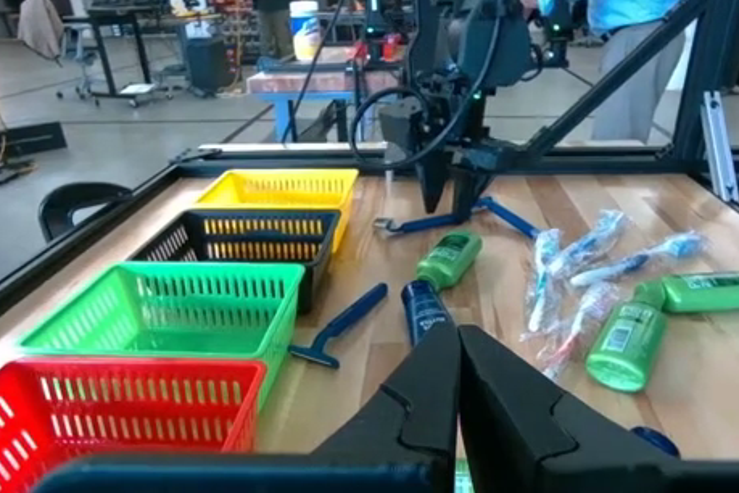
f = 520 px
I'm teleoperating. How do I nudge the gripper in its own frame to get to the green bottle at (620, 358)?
right 5.0 inches, down 4.5 inches, forward 7.8 inches
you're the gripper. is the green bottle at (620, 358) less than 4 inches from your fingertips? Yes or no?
no
